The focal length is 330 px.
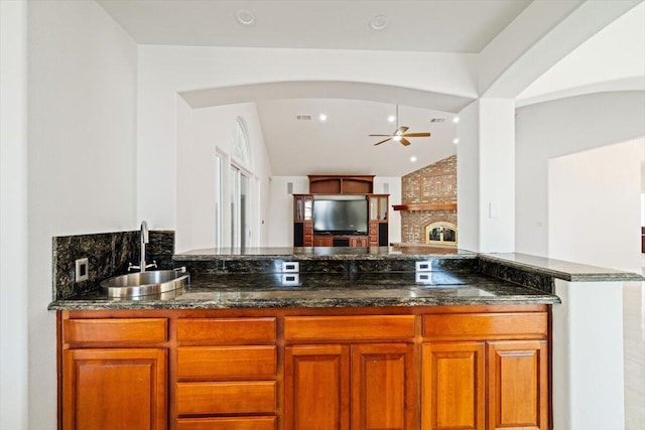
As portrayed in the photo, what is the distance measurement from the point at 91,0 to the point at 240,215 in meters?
3.66

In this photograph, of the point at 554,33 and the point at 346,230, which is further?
the point at 346,230

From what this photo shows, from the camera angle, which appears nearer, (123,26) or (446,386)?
(446,386)

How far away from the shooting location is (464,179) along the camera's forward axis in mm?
2633

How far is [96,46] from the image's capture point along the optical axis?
6.13 ft

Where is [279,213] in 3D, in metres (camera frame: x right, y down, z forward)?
(-1.26, -0.03, 9.57)

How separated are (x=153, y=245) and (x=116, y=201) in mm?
392

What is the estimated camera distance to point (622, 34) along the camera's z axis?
8.05 feet

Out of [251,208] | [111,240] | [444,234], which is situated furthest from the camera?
[444,234]

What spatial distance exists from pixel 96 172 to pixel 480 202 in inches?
99.8

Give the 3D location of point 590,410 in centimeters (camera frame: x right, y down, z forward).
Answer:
(134, 98, 163)

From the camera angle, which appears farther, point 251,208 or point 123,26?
point 251,208

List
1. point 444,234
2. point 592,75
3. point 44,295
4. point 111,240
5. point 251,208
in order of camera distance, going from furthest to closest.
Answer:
point 444,234 → point 251,208 → point 592,75 → point 111,240 → point 44,295

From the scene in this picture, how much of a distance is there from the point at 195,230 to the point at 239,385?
148cm

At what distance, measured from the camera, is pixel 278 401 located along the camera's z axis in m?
1.64

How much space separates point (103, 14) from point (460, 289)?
264cm

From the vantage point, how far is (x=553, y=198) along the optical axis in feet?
19.9

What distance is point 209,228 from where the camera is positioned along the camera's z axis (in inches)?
126

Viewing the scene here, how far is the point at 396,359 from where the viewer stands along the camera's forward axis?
167cm

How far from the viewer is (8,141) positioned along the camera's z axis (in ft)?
4.58

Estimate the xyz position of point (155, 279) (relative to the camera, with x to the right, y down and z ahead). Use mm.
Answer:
(-1100, 425, 2150)

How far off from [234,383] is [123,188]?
1433 mm

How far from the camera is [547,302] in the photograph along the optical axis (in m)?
1.69
